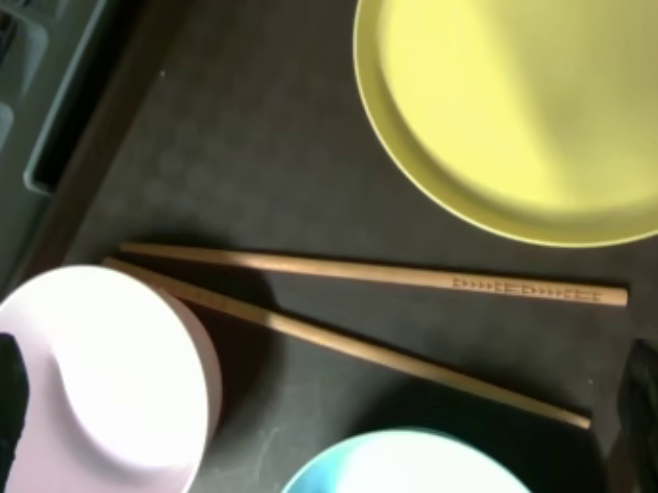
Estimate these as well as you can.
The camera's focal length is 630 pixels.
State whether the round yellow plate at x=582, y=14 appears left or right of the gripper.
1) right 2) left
1)
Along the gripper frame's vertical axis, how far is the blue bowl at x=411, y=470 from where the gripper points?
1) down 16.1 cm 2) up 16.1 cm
1)
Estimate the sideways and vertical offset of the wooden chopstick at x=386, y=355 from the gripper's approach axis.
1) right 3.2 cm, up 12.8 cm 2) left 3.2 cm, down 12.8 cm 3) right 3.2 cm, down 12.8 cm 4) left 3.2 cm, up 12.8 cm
3)
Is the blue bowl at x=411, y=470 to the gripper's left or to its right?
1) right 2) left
1)
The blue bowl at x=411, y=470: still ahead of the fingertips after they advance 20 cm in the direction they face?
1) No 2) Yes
1)
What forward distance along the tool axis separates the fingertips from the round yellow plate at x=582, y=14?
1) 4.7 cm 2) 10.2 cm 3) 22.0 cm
3)
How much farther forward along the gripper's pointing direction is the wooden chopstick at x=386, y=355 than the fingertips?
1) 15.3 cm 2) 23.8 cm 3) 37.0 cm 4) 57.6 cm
1)
